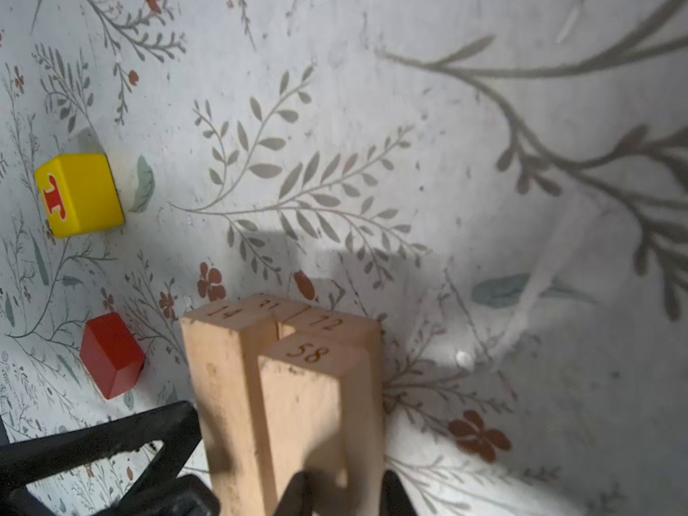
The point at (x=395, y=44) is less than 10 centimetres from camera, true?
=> yes
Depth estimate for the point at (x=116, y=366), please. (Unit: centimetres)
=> Close to 18.1 centimetres.
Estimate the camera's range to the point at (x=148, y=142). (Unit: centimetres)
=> 14.8 centimetres, roughly.
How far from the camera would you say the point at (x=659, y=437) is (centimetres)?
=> I'd estimate 7.3 centimetres.
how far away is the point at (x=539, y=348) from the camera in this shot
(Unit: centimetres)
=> 8.2 centimetres or so.
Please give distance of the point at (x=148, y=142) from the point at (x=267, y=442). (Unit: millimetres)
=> About 113 millimetres apart.
